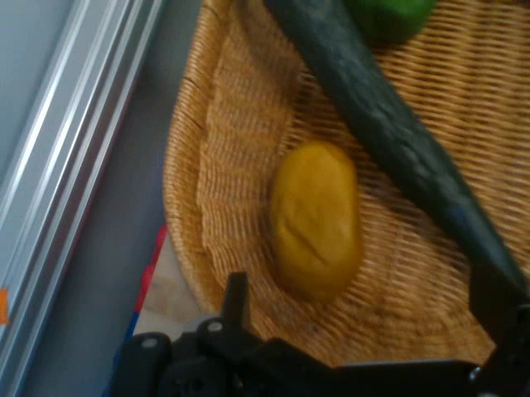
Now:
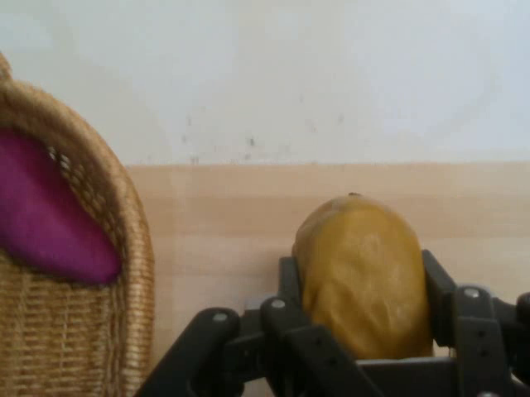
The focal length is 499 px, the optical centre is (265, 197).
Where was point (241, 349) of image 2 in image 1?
moved
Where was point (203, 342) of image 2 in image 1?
on the gripper
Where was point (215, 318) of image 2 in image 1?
on the gripper
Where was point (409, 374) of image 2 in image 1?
on the gripper
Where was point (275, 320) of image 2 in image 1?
on the gripper
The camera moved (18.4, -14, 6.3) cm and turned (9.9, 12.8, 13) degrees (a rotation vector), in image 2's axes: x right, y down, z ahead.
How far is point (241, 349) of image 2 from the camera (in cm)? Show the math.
Same point in image 1: it moved, so can't triangulate
Estimated depth ≈ 13.0 cm
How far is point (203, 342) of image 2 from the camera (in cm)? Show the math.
Same point in image 1: it moves with the camera, so can't triangulate
Estimated depth ≈ 12.2 cm
